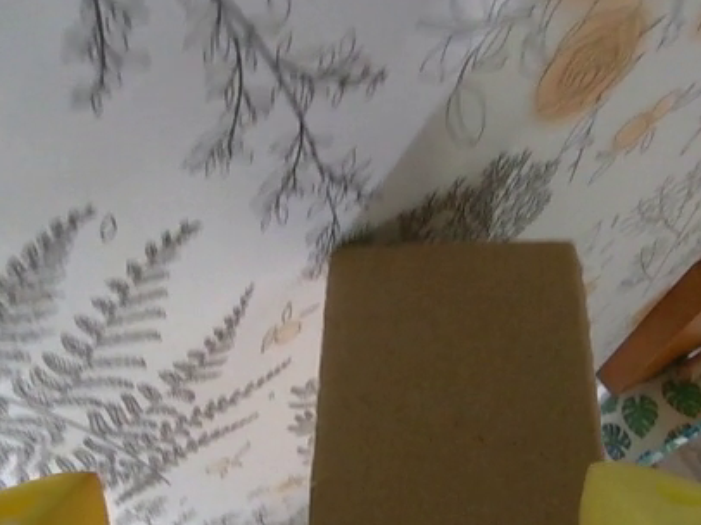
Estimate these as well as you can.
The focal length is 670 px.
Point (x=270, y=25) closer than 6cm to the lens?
Nope

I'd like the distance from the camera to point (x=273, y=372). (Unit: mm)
Around 178mm

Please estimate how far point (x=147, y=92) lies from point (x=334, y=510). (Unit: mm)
Around 74mm

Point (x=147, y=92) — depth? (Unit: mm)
Around 89mm

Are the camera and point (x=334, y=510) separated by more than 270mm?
Nope

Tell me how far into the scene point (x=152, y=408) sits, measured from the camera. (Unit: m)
Around 0.160m

